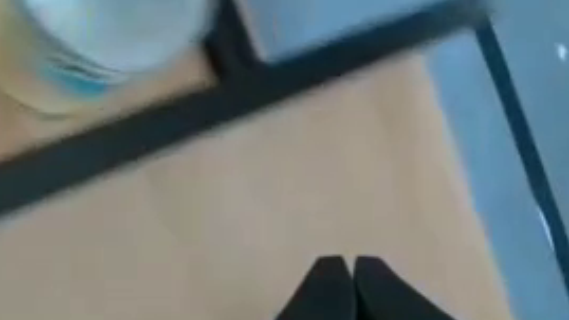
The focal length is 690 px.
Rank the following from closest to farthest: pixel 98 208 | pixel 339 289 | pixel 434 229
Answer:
pixel 339 289 < pixel 98 208 < pixel 434 229

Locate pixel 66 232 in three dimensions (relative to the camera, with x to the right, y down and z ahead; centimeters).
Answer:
(-5.3, 1.8, 16.7)

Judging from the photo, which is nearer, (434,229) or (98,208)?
(98,208)

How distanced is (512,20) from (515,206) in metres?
0.478

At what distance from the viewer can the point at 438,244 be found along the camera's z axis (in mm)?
233

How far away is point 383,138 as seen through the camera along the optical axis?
225mm

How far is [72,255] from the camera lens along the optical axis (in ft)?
0.548

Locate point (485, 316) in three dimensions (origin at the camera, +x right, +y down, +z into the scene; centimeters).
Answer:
(7.0, 5.5, 24.1)

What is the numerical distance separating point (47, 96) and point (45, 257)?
133 mm

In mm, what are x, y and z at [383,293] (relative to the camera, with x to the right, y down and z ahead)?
(13, 18, 92)

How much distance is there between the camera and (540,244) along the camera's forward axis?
5.729ft

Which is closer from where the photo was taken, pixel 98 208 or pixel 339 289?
pixel 339 289

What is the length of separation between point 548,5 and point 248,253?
1.876 metres

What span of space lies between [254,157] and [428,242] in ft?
0.234

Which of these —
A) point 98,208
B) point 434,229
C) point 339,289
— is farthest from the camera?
point 434,229

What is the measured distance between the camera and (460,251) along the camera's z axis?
23.8 cm

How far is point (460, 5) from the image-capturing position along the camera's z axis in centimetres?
20.9

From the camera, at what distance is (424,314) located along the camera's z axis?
0.084 m

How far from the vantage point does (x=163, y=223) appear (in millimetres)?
181

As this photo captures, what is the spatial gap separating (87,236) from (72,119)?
16.3 cm

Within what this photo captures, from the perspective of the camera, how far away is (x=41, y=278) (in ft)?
0.532

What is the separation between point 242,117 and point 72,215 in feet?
0.158
